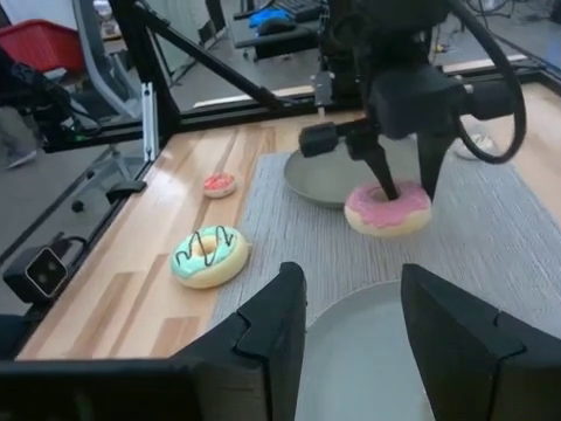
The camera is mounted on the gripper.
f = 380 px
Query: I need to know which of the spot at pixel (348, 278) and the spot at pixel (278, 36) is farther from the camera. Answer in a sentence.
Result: Between the spot at pixel (348, 278) and the spot at pixel (278, 36), the object deeper in the scene is the spot at pixel (278, 36).
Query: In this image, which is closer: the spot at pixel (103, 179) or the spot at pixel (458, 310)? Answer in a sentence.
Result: Of the spot at pixel (103, 179) and the spot at pixel (458, 310), the camera is closer to the spot at pixel (458, 310).
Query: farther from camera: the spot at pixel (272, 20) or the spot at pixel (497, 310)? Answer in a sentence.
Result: Depth comparison of the spot at pixel (272, 20) and the spot at pixel (497, 310): the farther is the spot at pixel (272, 20).
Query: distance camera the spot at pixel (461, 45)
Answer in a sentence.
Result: In camera coordinates, the spot at pixel (461, 45) has a depth of 330.8 centimeters.
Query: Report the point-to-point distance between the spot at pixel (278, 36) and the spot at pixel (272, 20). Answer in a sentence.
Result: Measured point to point, the spot at pixel (278, 36) and the spot at pixel (272, 20) are 8.2 centimeters apart.
